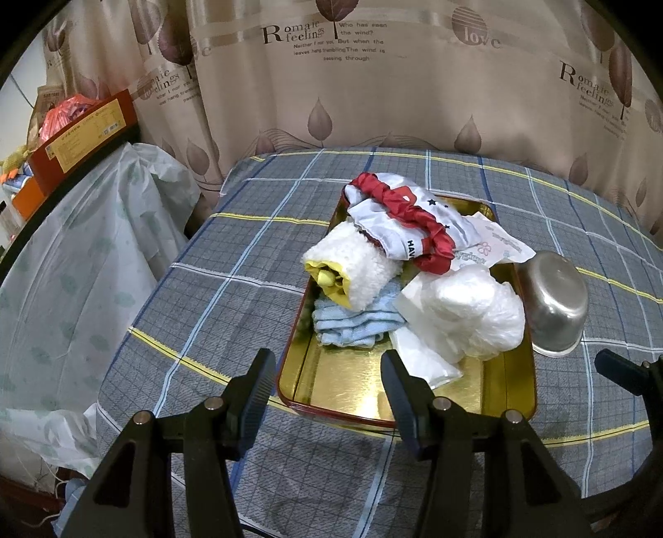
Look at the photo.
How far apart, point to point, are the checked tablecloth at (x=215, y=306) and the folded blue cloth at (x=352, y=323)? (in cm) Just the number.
15.5

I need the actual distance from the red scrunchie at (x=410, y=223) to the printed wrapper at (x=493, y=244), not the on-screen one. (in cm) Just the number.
7.7

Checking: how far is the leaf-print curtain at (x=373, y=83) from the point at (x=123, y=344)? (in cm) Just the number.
55.1

